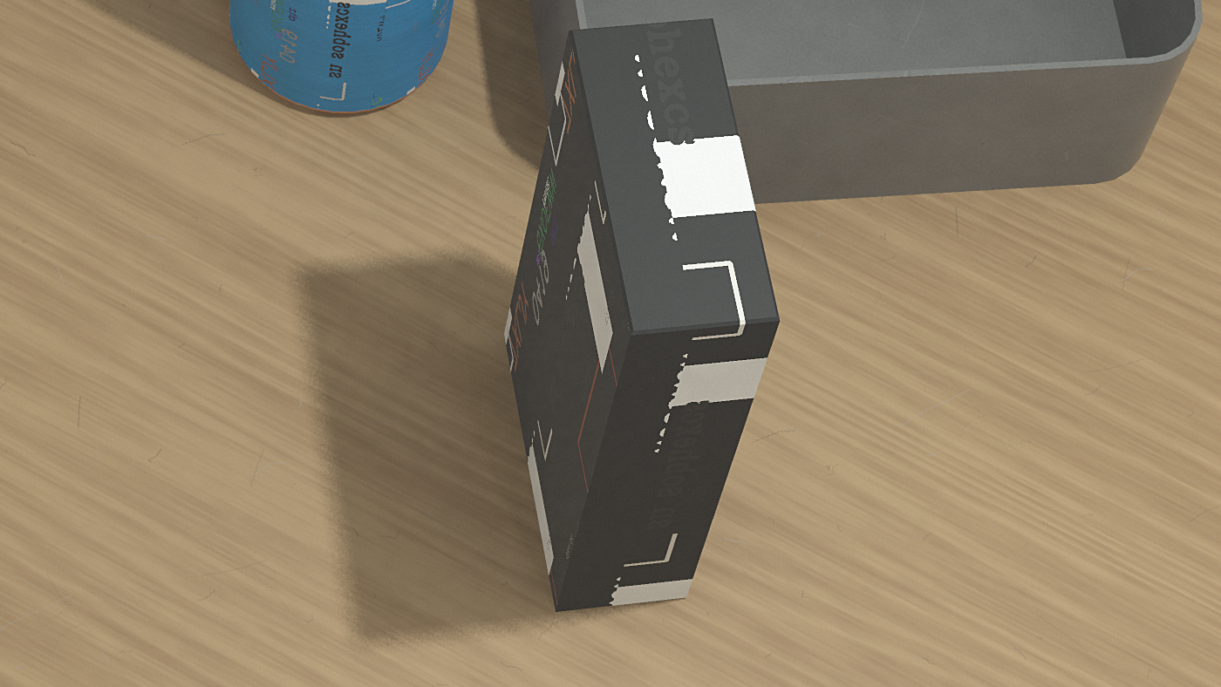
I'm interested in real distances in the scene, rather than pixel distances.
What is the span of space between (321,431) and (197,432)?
35mm

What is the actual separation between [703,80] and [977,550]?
201 millimetres

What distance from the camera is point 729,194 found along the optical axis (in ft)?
3.285

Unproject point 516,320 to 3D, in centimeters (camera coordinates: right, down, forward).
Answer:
(-2.7, -0.7, 113.8)

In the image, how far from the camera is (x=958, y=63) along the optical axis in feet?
4.018

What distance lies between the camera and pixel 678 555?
1.103 meters

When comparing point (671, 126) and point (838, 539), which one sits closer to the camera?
point (671, 126)

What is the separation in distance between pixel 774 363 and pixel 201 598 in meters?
0.184

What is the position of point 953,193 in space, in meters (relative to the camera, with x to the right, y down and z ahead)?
(0.104, -0.045, 1.206)

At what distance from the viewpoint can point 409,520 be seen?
1131 millimetres

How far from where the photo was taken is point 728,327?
985mm

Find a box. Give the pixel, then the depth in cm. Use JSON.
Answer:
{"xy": [637, 312], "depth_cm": 98.2}

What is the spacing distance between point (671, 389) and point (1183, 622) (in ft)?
0.701

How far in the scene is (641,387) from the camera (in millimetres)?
1006

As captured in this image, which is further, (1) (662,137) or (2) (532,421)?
(2) (532,421)

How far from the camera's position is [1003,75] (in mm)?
1148

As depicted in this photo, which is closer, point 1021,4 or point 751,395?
point 751,395

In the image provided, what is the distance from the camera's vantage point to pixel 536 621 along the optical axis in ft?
3.679
